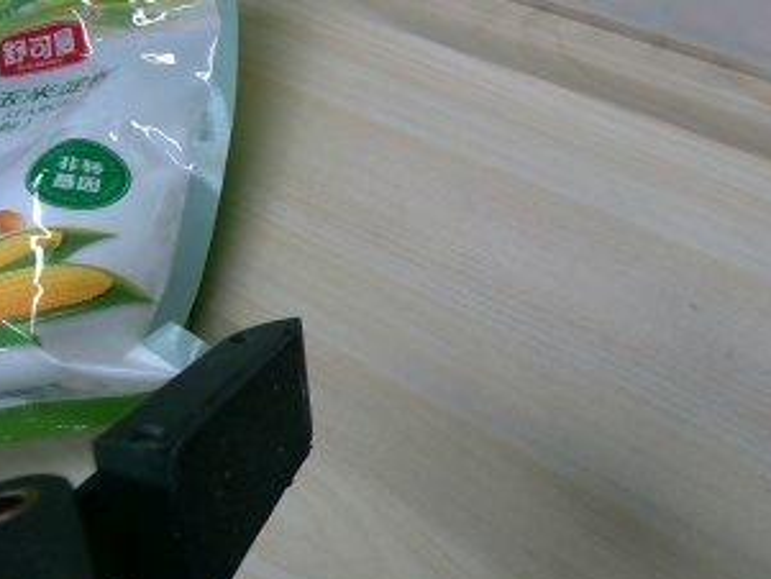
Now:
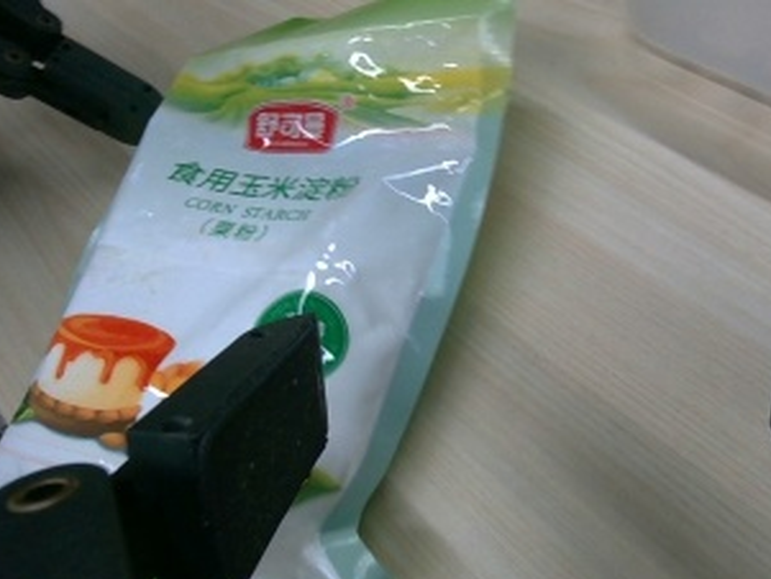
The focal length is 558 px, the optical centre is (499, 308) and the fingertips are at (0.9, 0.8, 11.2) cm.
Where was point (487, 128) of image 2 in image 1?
[226, 6]
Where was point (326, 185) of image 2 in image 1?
[86, 80]
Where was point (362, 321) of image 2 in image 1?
[142, 163]
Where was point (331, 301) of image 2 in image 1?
[107, 147]
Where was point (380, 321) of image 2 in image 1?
[160, 163]
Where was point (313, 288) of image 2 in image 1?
[93, 137]
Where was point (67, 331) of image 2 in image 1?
out of view
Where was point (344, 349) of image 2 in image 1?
[127, 184]
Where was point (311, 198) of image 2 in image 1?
[72, 91]
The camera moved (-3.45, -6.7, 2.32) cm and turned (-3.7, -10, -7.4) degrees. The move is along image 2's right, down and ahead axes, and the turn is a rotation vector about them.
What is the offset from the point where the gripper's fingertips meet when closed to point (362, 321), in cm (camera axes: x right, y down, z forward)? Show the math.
Same point in image 1: (142, 163)
Lens distortion: small
Corrected for the turn = (142, 163) rotated by (3.7, 10, 7.4) degrees = (282, 102)
Parallax in y = 102 - 321 = -219 px
Pixels from centre = 102 - 308 = -206 px
Depth = (focal length · move down - pixels from centre · move ahead) / parallax = (558 · (-6.7) - (-206) · 2.32) / (-219) = (-3738.6 - (-477.92)) / (-219) = -3260.68 / (-219) = 14.9 cm
Right of the camera = (x - centre x) · depth / focal length = (362 - 499) · 14.9 / 558 = -3.7 cm
Down from the camera = (y - centre y) · depth / focal length = (321 - 308) · 14.9 / 558 = 0.3 cm
From the fingertips = (right, down, depth) - fingertips = (-3.7, 0.3, 14.9) - (0.9, 0.8, 11.2) = (-4.6, -0.5, 3.7) cm
Would the fingertips close on that exact spot? no
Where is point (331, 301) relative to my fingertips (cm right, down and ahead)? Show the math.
Same point in image 1: (107, 147)
Lens distortion: small
Corrected for the turn = (107, 147) rotated by (3.7, 10, 7.4) degrees = (254, 85)
Parallax in y = 85 - 301 = -216 px
Pixels from centre = 85 - 308 = -223 px
Depth = (focal length · move down - pixels from centre · move ahead) / parallax = (558 · (-6.7) - (-223) · 2.32) / (-216) = (-3738.6 - (-517.36)) / (-216) = -3221.24 / (-216) = 14.9 cm
Right of the camera = (x - centre x) · depth / focal length = (331 - 499) · 14.9 / 558 = -4.5 cm
Down from the camera = (y - centre y) · depth / focal length = (301 - 308) · 14.9 / 558 = -0.2 cm
From the fingertips = (right, down, depth) - fingertips = (-4.5, -0.2, 14.9) - (0.9, 0.8, 11.2) = (-5.4, -1.0, 3.7) cm
Would the fingertips close on that exact spot? no
